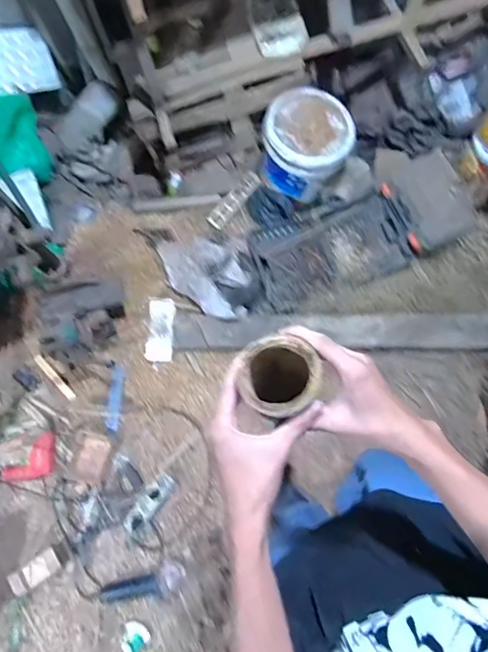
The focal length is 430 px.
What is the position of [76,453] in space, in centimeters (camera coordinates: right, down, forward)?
(-57.8, 43.8, 148.4)

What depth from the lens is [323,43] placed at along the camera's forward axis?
55.74 inches

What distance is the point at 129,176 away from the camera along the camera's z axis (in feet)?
5.948

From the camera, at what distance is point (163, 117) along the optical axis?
138.6 cm

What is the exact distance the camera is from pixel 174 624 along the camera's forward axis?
4.315ft

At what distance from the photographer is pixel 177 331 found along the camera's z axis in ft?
5.141

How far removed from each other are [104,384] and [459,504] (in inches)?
53.82

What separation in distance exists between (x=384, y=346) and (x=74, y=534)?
4.024ft

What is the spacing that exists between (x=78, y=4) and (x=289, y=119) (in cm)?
75.7

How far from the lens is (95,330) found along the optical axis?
1.450 meters

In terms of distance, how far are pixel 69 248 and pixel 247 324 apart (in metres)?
0.706

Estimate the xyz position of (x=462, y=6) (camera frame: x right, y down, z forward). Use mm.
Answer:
(924, -1346, 1777)

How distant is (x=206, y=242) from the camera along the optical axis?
5.468ft

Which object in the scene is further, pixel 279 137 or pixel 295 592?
pixel 279 137

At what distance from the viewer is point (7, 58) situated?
1558mm

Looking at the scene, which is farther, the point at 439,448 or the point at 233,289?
the point at 233,289

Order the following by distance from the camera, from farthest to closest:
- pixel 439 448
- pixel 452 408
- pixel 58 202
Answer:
pixel 58 202 > pixel 452 408 > pixel 439 448

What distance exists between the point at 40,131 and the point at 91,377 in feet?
3.430

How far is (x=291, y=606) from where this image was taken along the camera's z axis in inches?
19.75

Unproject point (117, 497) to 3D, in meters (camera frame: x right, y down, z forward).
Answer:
(-0.424, 0.576, 1.448)

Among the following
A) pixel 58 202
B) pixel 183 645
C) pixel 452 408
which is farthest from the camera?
pixel 58 202

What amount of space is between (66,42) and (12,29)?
19.3 cm

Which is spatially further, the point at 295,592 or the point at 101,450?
the point at 101,450
